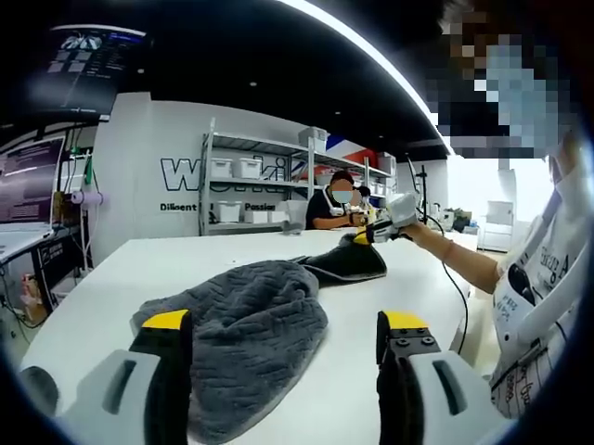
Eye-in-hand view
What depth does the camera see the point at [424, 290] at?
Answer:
0.37 metres
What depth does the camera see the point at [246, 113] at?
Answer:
2.83 metres
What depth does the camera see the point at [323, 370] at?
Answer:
0.19 metres
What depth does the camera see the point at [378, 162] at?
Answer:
4.76 metres
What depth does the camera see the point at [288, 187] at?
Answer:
3.18 metres
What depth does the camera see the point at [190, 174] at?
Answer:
2.43 metres
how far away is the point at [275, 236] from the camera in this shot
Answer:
1.15 metres
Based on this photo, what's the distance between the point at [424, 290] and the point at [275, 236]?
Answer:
0.89 metres
